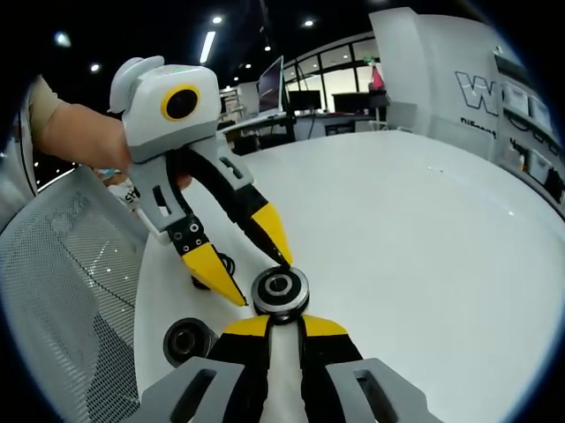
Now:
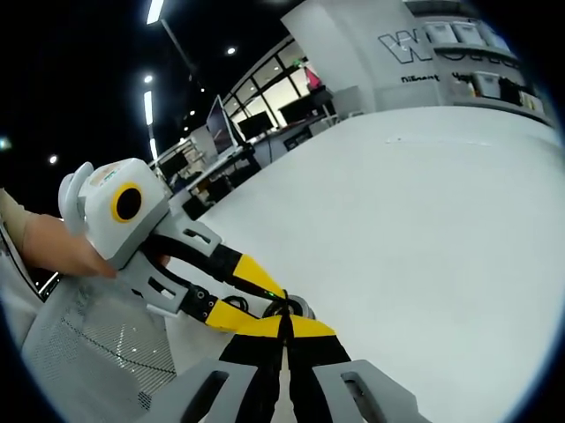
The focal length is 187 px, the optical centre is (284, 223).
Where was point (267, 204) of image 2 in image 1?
[292, 176]
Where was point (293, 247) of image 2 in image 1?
[305, 227]
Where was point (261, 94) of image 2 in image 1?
[321, 74]
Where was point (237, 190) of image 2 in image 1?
[265, 152]
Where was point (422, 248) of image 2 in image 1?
[433, 284]
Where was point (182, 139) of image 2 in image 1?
[228, 87]
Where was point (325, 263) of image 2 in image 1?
[333, 258]
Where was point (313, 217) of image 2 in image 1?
[336, 206]
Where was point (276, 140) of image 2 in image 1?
[319, 122]
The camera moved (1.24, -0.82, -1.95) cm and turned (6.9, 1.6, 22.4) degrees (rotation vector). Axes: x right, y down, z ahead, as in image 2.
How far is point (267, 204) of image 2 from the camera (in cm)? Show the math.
Match in image 1: (292, 176)
Lens distortion: small
With the camera's turn undone = (292, 176) rotated by (-6.9, -1.6, -22.4) degrees = (273, 200)
Parallax in x = 273 - 267 = 6 px, too small to triangulate
Estimated depth ≈ 37.8 cm
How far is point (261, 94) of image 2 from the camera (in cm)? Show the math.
Match in image 1: (321, 74)
Lens distortion: too large to triangulate
Estimated depth ≈ 327.2 cm
